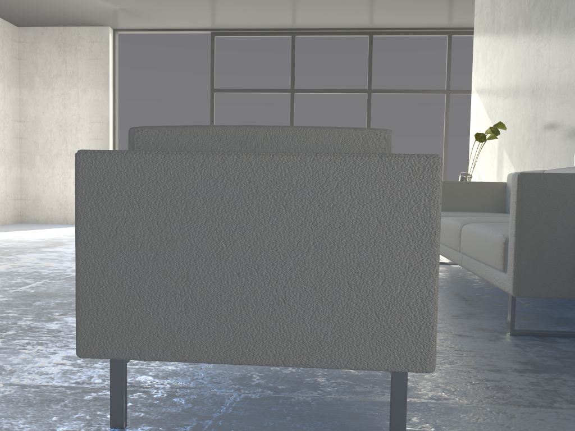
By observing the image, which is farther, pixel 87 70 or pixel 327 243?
pixel 87 70

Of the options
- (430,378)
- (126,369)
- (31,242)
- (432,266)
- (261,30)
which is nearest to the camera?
(432,266)

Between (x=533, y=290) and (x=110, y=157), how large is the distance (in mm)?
1475

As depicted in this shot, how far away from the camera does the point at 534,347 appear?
5.52 ft

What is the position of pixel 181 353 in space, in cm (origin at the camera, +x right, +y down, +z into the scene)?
(-22, 28, 103)

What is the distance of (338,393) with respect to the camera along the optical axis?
1271 mm

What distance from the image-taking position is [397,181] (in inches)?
38.5

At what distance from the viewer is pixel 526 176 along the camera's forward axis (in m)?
1.73

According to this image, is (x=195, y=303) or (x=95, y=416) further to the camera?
(x=95, y=416)

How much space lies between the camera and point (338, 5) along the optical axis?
5387 mm

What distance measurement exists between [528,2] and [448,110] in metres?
2.45

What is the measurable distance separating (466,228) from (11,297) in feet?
6.91

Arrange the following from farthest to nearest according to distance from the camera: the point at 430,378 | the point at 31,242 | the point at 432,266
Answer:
1. the point at 31,242
2. the point at 430,378
3. the point at 432,266

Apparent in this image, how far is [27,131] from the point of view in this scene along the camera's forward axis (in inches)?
251

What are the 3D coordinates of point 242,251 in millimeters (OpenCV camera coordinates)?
(-90, 73, 1008)

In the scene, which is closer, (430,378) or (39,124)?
(430,378)

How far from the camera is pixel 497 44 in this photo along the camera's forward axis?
4.40 meters

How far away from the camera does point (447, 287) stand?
8.82ft

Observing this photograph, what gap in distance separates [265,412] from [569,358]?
102 centimetres

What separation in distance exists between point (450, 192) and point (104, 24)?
4868 millimetres

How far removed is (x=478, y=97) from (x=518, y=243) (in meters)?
3.58

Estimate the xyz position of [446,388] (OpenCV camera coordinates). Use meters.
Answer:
(0.42, 0.46, 1.32)

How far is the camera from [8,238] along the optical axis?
4700mm
